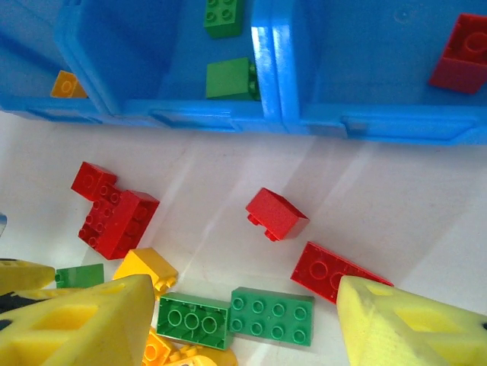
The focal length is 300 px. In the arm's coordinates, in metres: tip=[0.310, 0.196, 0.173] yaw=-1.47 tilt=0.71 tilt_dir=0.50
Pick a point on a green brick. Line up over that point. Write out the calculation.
Green brick: pixel (279, 316)
Where the gripper would land: (303, 260)
Offset right in the picture ≈ -0.018 m
Offset up in the picture ≈ -0.041 m
Picture right, in the arm's axes = (cos(yaw), sin(yaw)) = (cos(-1.47), sin(-1.47)) = (0.101, -0.995)
Picture up, in the arm's axes = (-sin(yaw), cos(yaw)) = (0.995, 0.101)
Move = offset right × picture right + offset up × picture up = -0.018 × (0.101, -0.995) + (-0.041) × (0.995, 0.101) = (-0.043, 0.014) m
New position = tip + move = (0.310, 0.196) + (-0.043, 0.014) = (0.267, 0.210) m
Length of the move = √((-0.043)² + 0.014²) = 0.045 m
Lined up before moving (within 0.02 m)? 0.045 ≥ 0.02, so no
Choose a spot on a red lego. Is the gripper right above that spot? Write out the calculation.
Red lego: pixel (320, 268)
Where the gripper would land: (303, 260)
Offset right in the picture ≈ 0.012 m
Offset up in the picture ≈ -0.006 m
Picture right, in the arm's axes = (cos(yaw), sin(yaw)) = (cos(-1.47), sin(-1.47)) = (0.101, -0.995)
Picture up, in the arm's axes = (-sin(yaw), cos(yaw)) = (0.995, 0.101)
Move = offset right × picture right + offset up × picture up = 0.012 × (0.101, -0.995) + (-0.006) × (0.995, 0.101) = (-0.005, -0.013) m
New position = tip + move = (0.310, 0.196) + (-0.005, -0.013) = (0.305, 0.183) m
Length of the move = √((-0.005)² + (-0.013)²) = 0.014 m
Lined up (within 0.02 m)? 0.014 < 0.02, so yes
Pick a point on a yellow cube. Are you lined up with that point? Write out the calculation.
Yellow cube: pixel (146, 261)
Where the gripper would land: (303, 260)
Offset right in the picture ≈ -0.135 m
Offset up in the picture ≈ -0.005 m
Picture right, in the arm's axes = (cos(yaw), sin(yaw)) = (cos(-1.47), sin(-1.47)) = (0.101, -0.995)
Picture up, in the arm's axes = (-sin(yaw), cos(yaw)) = (0.995, 0.101)
Move = offset right × picture right + offset up × picture up = -0.135 × (0.101, -0.995) + (-0.005) × (0.995, 0.101) = (-0.019, 0.134) m
New position = tip + move = (0.310, 0.196) + (-0.019, 0.134) = (0.291, 0.330) m
Length of the move = √((-0.019)² + 0.134²) = 0.135 m
Lined up (within 0.02 m)? 0.135 ≥ 0.02, so no
